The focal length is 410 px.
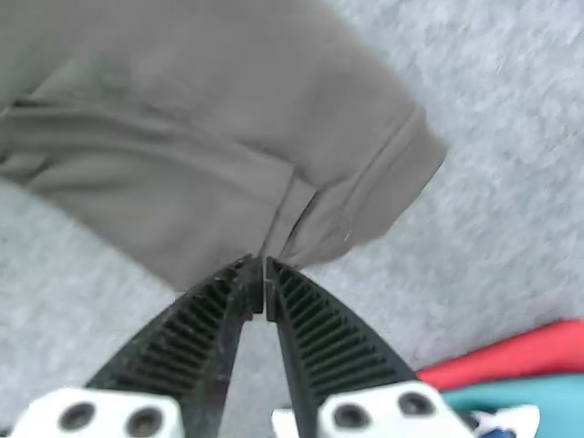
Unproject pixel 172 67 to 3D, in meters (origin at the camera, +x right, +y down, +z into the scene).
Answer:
(-0.048, -0.061, 0.173)

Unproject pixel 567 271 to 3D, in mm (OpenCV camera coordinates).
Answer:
(150, 31, 223)

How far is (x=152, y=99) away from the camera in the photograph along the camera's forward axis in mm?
176

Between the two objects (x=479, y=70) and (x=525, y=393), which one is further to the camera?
(x=525, y=393)

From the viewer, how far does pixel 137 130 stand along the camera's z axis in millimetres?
178

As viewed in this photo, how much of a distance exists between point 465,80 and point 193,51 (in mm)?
119

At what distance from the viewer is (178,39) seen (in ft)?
0.558

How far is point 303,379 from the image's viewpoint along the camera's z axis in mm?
87

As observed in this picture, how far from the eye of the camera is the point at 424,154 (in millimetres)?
194

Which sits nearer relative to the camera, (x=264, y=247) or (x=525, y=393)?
(x=264, y=247)

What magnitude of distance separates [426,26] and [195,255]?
0.147m

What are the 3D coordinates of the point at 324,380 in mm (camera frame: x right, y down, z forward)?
(8, 34, 86)

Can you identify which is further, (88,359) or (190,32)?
(88,359)

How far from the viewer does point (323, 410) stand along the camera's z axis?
7.4cm

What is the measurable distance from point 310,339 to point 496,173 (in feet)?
0.490

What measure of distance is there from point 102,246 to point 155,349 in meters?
0.125

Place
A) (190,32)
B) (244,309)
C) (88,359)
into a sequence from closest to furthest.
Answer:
1. (244,309)
2. (190,32)
3. (88,359)

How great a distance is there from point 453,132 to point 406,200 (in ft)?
0.123

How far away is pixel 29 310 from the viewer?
0.688 feet

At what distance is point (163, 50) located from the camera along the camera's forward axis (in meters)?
0.171

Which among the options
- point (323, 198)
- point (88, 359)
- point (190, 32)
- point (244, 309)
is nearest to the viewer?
point (244, 309)

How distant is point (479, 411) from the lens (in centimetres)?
22.7

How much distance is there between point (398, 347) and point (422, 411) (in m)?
0.166
